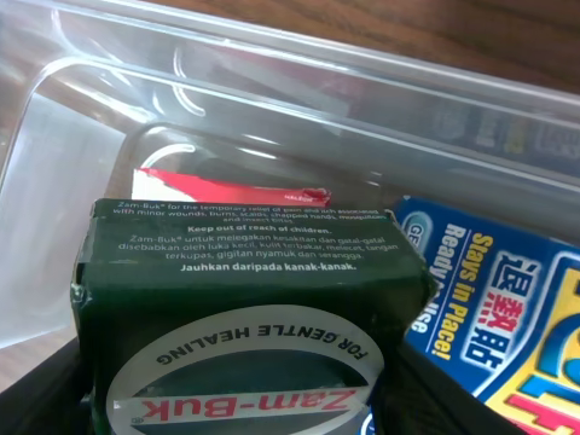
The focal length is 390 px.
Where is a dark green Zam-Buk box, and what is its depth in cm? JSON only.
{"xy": [250, 272], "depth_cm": 6.9}
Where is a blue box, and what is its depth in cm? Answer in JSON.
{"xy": [534, 326], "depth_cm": 12.3}
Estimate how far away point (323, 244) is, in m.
0.08
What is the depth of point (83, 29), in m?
0.19
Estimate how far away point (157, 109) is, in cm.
18.0
